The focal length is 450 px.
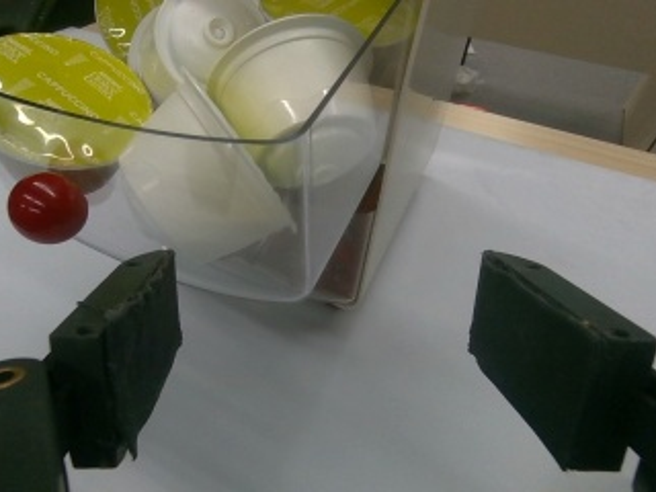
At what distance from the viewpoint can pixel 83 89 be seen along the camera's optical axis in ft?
0.421

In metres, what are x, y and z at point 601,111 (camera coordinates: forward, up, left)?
(1.926, 0.549, -1.109)

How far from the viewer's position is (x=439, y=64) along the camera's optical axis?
0.634 ft

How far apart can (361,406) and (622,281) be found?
0.584 ft

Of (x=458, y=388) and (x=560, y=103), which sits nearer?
(x=458, y=388)

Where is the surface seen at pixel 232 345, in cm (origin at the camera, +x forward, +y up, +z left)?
(21.9, -5.0, 4.8)

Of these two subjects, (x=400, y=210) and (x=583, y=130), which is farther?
(x=583, y=130)

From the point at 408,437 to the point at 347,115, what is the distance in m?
0.143

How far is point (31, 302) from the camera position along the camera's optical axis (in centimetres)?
22.4

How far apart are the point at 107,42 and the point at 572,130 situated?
6.463 ft

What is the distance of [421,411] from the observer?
205 mm

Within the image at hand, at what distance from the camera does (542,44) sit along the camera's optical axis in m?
1.466

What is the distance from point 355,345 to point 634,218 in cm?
22.3

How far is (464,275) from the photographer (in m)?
0.266

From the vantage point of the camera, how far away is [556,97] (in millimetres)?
1988

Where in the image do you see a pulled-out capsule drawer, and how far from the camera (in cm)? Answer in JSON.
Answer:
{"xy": [189, 144], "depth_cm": 9.8}

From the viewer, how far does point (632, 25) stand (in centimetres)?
135.1

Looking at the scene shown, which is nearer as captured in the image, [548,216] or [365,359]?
[365,359]
